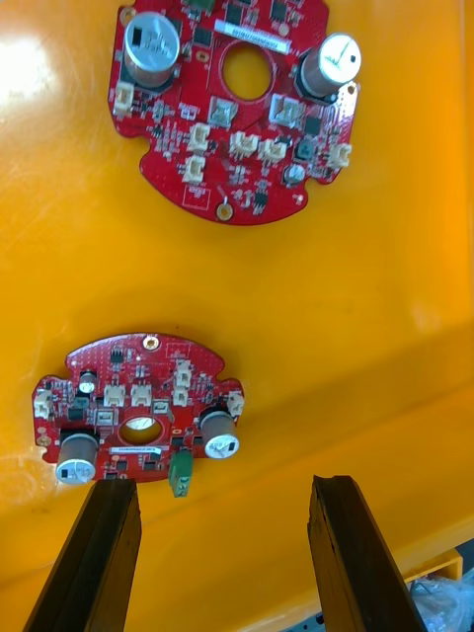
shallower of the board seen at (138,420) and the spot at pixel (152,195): spot at pixel (152,195)
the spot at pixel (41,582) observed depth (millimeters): 198
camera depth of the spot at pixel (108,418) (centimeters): 17.3
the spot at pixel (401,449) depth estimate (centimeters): 20.8
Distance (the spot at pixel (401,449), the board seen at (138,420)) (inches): 5.5
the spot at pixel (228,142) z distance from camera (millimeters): 140
